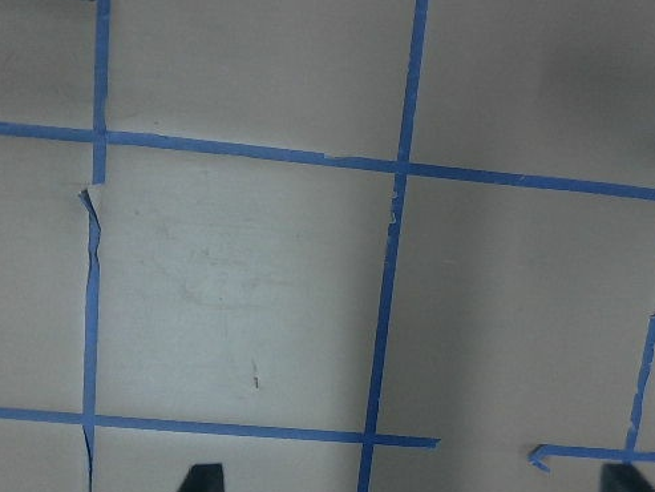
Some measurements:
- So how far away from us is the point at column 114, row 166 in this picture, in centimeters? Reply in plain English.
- I'd say 50.2 cm.
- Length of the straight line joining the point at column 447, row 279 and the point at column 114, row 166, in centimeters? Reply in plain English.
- Just about 28.7 cm.
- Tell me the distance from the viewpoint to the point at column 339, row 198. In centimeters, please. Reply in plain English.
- That's 51.0 cm.
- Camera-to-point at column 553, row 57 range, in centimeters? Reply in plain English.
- It's about 49.5 cm away.
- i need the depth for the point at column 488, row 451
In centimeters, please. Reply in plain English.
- 54.8 cm from the camera.
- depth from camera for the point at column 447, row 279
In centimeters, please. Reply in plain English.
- Its depth is about 52.2 cm.
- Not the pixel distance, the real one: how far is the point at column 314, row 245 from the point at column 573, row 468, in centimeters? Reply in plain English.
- roughly 31.6 cm
